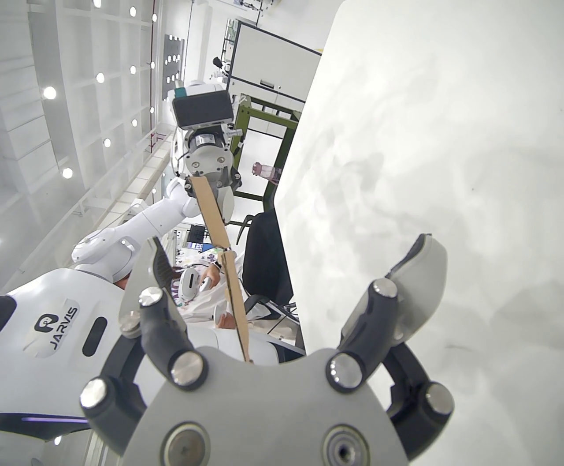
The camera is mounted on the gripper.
(1) What's the depth of point (311, 220) in this frame? Use m. Just the number.
Solution: 0.49
(2) Now determine: point (366, 30) or point (165, 176), which is farther from the camera?
Solution: point (165, 176)
(3) Point (363, 350) — depth? Use m. Just the number.
Solution: 0.06
(4) Find the real distance, not the image one, between point (311, 220) and point (105, 104). Use m. Just the number.
Solution: 6.45
(5) how much farther is point (105, 104) compared to point (56, 200)
Use m. Just the number.
Solution: 0.67
(6) Quick one: depth of point (70, 37)? Use m. Just the number.
Solution: 3.44
